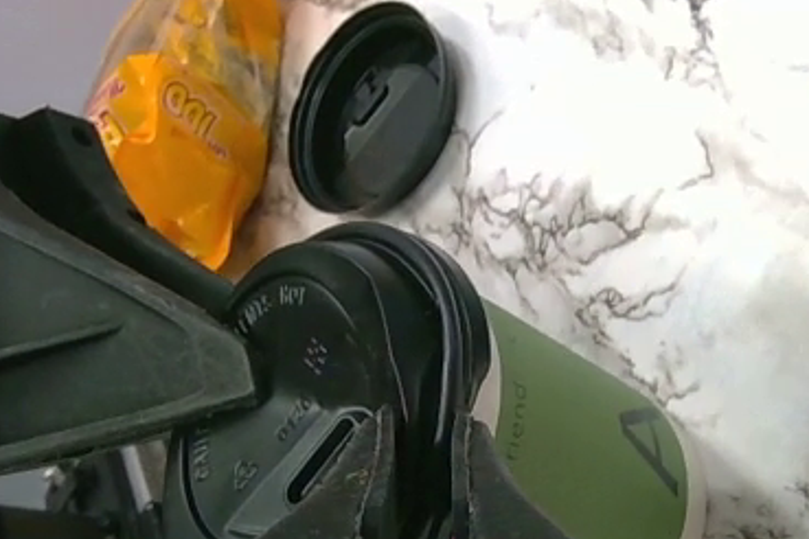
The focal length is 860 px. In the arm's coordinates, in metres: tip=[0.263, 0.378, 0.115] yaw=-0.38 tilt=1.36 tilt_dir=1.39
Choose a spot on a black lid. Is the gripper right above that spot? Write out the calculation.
Black lid: at (375, 108)
Where the gripper would land: (592, 489)
Gap right in the picture: about -0.132 m
Gap up in the picture: about 0.197 m
Picture right, in the arm's axes = (cos(yaw), sin(yaw)) = (cos(-0.38), sin(-0.38)) = (0.929, -0.371)
Picture up, in the arm's axes = (-sin(yaw), cos(yaw)) = (0.371, 0.929)
Move = gap right * picture right + gap up * picture up = -0.132 * (0.929, -0.371) + 0.197 * (0.371, 0.929) = (-0.050, 0.232) m
New position = tip + move = (0.263, 0.378) + (-0.050, 0.232) = (0.213, 0.610) m
Distance to move = sqrt((-0.050)^2 + 0.232^2) = 0.237 m
Lined up (within 0.02 m)? 0.237 >= 0.02, so no
